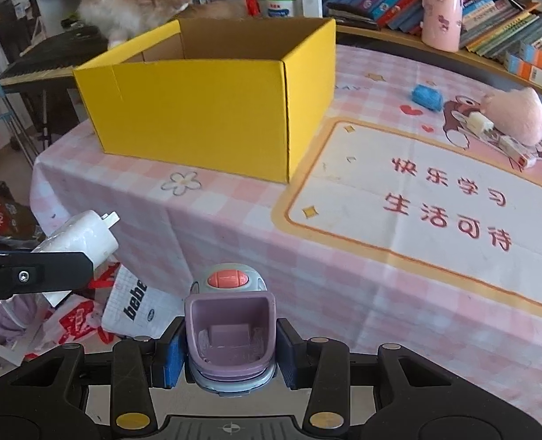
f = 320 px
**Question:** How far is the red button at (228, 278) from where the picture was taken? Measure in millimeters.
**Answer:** around 125 mm

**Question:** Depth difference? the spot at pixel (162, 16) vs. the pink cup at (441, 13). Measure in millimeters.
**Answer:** around 117 mm

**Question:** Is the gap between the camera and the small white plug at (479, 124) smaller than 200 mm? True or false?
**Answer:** false

